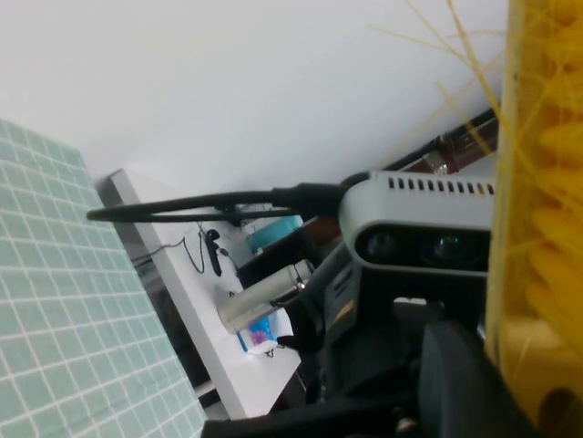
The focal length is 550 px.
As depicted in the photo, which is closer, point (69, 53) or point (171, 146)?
point (69, 53)

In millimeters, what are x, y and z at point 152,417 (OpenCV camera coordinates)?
(-191, 268, 779)

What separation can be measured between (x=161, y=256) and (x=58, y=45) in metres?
0.47

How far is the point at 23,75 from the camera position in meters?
0.75

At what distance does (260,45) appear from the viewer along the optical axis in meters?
1.00

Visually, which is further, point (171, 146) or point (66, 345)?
point (171, 146)

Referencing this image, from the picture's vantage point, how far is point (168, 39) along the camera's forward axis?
0.85 meters

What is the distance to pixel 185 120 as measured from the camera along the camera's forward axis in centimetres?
109.5

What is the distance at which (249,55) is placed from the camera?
1.01m

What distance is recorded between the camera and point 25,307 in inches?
26.12

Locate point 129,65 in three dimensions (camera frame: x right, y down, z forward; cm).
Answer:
(-24.5, -24.9, 85.7)

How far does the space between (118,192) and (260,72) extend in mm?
377

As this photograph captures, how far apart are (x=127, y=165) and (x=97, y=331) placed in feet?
1.47

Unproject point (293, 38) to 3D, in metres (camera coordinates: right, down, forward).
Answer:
(0.010, -0.352, 1.036)

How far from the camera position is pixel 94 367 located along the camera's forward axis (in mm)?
731

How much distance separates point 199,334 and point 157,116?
0.42 meters

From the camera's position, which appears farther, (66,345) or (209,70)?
(209,70)

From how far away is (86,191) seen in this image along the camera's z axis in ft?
3.24

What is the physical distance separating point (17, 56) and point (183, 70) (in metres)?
0.29

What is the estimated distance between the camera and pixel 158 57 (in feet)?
2.88

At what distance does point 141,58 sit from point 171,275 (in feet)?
1.38
